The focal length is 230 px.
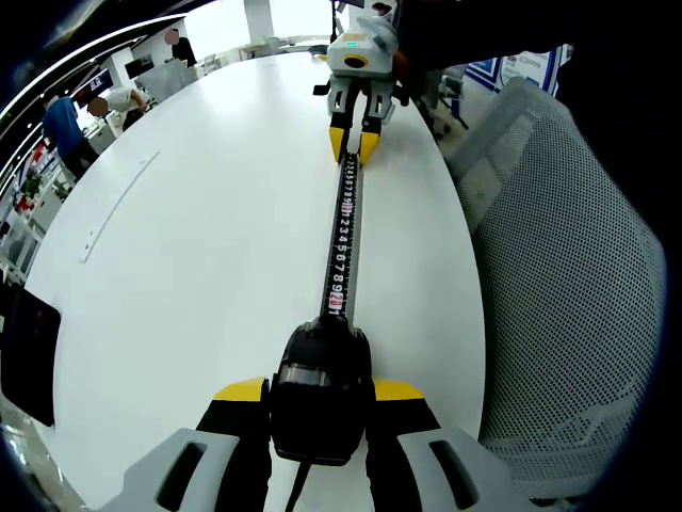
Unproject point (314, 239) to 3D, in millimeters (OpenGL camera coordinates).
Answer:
(-14, 30, -223)

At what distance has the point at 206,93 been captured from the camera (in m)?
0.585

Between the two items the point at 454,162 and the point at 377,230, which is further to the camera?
the point at 454,162

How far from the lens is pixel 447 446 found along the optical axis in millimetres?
47

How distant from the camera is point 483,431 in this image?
0.137 meters

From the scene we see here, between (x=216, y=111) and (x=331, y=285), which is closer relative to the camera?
(x=331, y=285)

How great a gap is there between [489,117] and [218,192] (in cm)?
39.5

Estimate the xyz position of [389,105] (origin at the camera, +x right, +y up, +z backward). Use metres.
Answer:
(0.074, 0.202, -0.217)

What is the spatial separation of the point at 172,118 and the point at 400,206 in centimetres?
76.7

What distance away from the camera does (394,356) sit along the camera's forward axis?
16.9 cm

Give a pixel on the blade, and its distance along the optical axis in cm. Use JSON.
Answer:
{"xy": [341, 236], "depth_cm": 21.9}

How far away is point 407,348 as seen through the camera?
0.562 ft

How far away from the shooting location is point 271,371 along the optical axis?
165 millimetres

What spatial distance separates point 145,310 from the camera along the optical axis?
0.188m

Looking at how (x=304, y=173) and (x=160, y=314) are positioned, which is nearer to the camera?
(x=160, y=314)

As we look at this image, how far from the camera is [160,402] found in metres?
0.144

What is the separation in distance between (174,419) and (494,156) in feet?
1.582

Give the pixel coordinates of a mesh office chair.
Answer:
(565, 277)

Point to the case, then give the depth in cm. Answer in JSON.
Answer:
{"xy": [322, 385], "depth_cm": 8.1}

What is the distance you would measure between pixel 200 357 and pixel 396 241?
0.714 feet
